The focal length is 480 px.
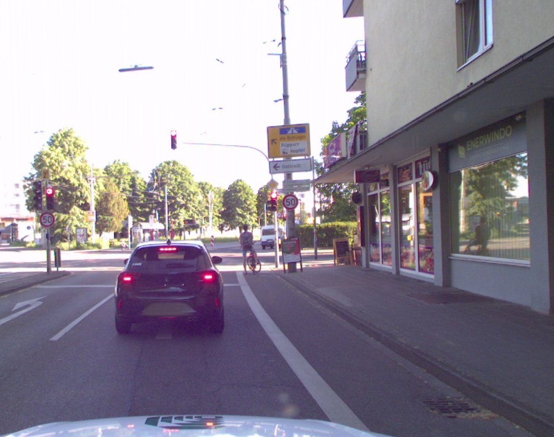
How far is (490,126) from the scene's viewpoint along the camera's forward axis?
9.84 m

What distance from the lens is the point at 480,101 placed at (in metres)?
7.97

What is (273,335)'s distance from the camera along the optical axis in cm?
719

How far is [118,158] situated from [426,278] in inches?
2720

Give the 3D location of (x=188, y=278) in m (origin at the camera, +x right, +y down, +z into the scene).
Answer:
(-1.37, 0.88, 6.96)

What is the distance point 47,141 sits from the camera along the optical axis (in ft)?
186

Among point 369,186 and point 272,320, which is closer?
point 272,320

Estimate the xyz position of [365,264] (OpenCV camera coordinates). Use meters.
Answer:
(2.87, 1.62, 17.74)

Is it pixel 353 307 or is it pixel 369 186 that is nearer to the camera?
pixel 353 307

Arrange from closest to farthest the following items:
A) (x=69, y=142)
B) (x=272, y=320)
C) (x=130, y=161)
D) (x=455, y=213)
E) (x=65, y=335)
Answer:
(x=65, y=335)
(x=272, y=320)
(x=455, y=213)
(x=69, y=142)
(x=130, y=161)

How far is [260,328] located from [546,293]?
14.0 ft

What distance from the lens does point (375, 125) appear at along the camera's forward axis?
1610 cm

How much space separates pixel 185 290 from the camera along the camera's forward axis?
685 cm

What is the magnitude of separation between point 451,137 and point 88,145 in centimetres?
5445

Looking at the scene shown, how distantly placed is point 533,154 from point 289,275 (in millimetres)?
8813

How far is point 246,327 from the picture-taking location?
769 cm

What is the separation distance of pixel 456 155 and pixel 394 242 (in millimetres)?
4094

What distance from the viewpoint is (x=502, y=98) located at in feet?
26.0

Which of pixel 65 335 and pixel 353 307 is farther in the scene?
pixel 353 307

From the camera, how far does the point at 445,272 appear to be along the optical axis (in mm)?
11532

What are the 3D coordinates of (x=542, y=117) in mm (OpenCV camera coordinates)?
(3776, -1457, 8134)

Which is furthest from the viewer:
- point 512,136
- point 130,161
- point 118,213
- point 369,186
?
point 130,161

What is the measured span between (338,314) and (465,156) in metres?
4.30
